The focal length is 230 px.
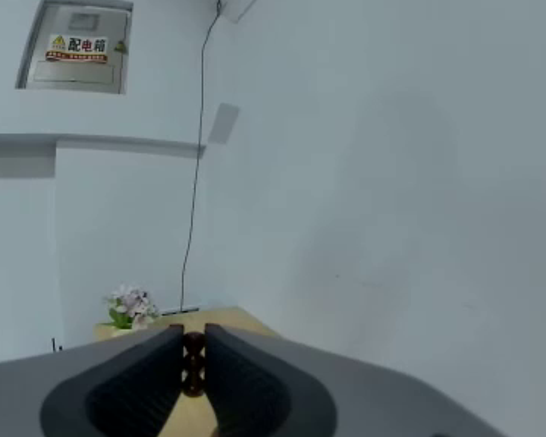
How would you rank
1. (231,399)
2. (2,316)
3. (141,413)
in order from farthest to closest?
(2,316), (231,399), (141,413)

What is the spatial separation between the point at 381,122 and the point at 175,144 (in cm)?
82.0

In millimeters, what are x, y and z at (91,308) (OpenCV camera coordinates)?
(-740, 408, 734)

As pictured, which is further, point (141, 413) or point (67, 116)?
point (67, 116)

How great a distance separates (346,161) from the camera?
0.64 metres

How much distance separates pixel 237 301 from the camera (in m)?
1.04

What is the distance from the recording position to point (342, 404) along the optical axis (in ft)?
0.17

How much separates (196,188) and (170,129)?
1.008ft

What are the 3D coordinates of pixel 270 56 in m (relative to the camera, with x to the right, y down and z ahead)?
(0.029, -0.629, 0.814)

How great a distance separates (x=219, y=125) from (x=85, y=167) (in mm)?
630

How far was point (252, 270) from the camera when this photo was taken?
37.59 inches

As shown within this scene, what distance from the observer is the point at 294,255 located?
2.567 ft

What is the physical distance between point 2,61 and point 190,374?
4.171 feet

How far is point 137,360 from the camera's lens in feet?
0.19

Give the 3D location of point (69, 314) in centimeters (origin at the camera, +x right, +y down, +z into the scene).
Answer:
(-81.7, 43.2, 66.6)

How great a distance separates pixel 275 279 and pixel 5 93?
4.319 ft

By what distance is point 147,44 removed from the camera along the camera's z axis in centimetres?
80.8

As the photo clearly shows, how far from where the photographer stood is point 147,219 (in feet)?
2.95

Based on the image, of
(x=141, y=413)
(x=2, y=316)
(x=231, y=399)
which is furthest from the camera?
(x=2, y=316)

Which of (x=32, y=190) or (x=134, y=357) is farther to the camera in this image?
(x=32, y=190)

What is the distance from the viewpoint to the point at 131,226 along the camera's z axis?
84.9 centimetres

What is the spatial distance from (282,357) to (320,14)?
0.90m
